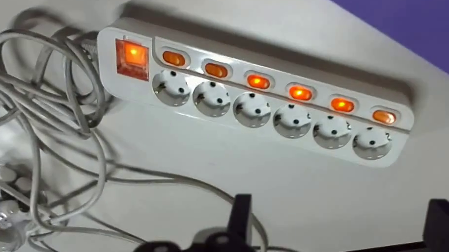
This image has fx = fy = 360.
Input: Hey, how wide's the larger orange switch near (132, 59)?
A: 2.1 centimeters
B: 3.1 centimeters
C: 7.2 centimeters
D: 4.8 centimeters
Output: B
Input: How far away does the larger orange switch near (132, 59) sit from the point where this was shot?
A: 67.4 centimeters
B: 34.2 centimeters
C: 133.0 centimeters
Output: B
